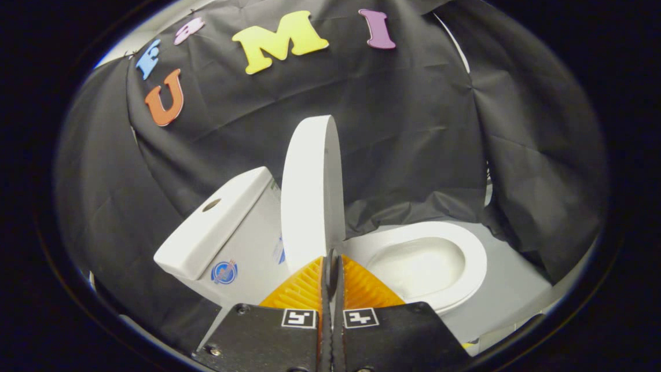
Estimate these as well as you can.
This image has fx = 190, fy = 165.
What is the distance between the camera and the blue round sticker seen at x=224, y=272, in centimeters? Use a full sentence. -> The blue round sticker seen at x=224, y=272 has a depth from the camera of 22.1 cm.
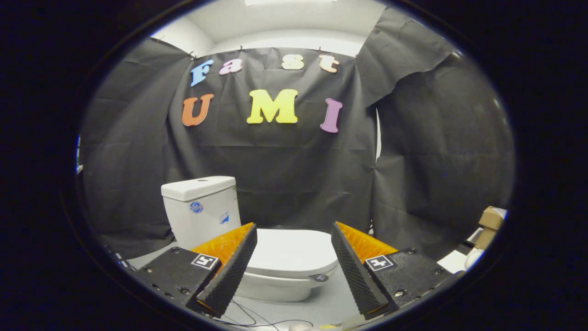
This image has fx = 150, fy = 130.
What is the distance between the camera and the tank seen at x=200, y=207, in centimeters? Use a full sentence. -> The tank seen at x=200, y=207 has a depth from the camera of 38.6 cm.
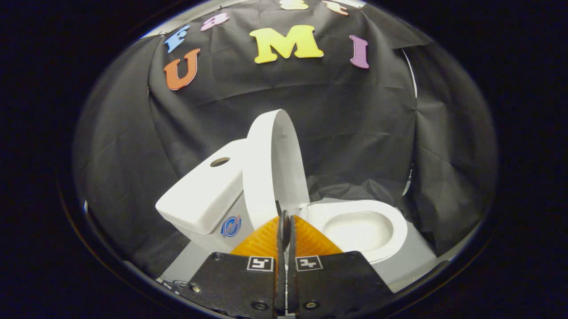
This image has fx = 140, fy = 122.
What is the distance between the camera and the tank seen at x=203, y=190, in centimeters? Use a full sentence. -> The tank seen at x=203, y=190 has a depth from the camera of 21.0 cm.
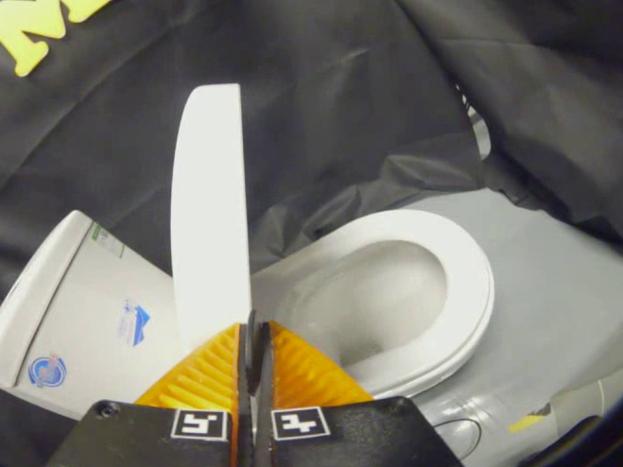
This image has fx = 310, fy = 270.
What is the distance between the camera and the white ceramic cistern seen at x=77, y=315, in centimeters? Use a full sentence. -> The white ceramic cistern seen at x=77, y=315 has a depth from the camera of 29.3 cm.
